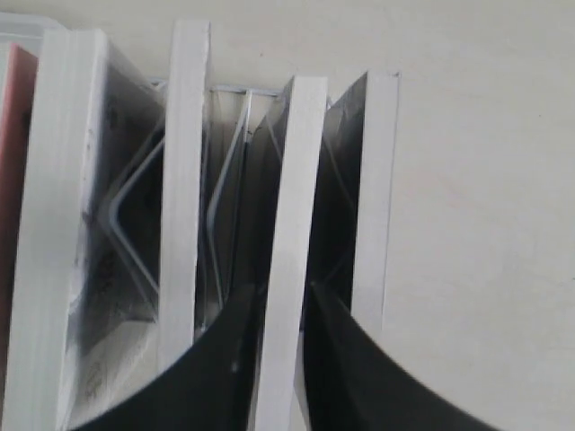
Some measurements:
**Question:** Could you estimate how far the surface at x=514, y=163 is from the camera? Use a full sentence.
**Answer:** The distance between the lens and the surface at x=514, y=163 is 36.6cm.

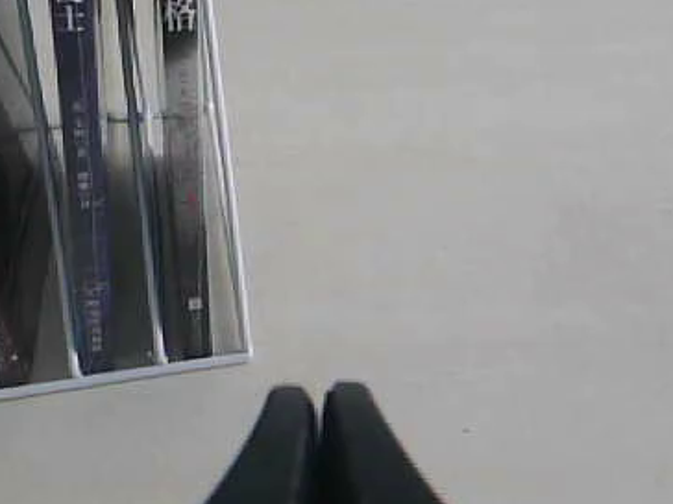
**Question:** Could you estimate how far the rack at x=34, y=390 is from the camera? Use a full sentence.
**Answer:** The distance between the lens and the rack at x=34, y=390 is 34.7cm.

